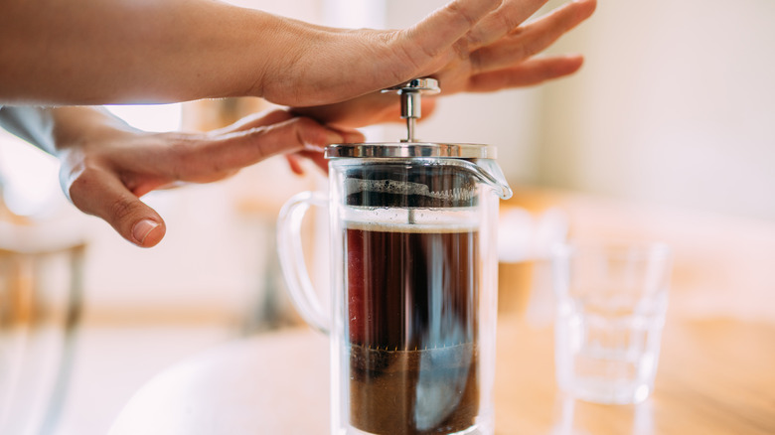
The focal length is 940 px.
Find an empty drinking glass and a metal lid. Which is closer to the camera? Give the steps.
Empty drinking glass: at (609, 319), depth ≈ 71.3 cm
Metal lid: at (411, 150), depth ≈ 52.9 cm
Compare the depths: 52.9 < 71.3
Answer: metal lid
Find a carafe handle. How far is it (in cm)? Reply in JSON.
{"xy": [297, 258], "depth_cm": 64.7}
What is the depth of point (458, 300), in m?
0.556
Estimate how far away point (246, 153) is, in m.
0.675
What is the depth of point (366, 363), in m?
0.559
